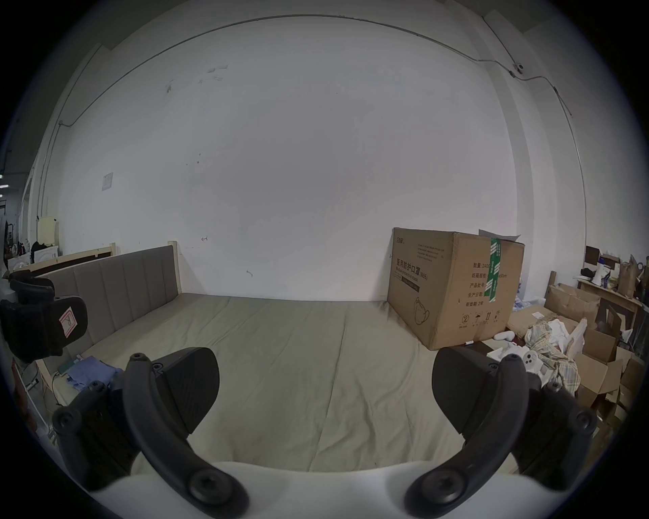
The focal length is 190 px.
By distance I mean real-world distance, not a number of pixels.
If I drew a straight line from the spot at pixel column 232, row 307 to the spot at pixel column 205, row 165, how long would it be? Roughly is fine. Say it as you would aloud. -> Ninety-seven centimetres.
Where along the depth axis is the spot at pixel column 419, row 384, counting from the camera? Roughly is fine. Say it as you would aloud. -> Forty-eight centimetres.
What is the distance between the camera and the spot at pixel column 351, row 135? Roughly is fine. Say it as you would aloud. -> One hundred seven centimetres.
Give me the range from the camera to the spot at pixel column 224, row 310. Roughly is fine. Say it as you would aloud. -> Ninety-eight centimetres.
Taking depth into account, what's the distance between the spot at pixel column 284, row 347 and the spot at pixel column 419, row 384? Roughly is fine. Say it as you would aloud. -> Fifty-one centimetres.
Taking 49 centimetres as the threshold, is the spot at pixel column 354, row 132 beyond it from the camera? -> Yes.
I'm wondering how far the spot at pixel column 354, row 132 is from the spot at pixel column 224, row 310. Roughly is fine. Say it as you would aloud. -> One hundred thirty-five centimetres.
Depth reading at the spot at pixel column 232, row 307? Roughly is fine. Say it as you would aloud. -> One hundred two centimetres.
